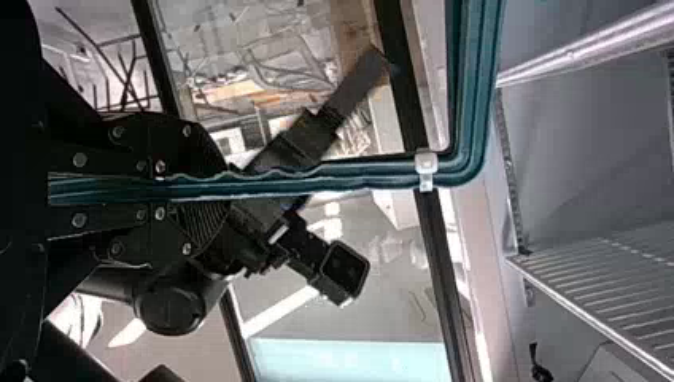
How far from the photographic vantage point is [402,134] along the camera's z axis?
1122mm

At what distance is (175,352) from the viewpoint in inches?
58.04

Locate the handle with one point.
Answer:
(350, 171)
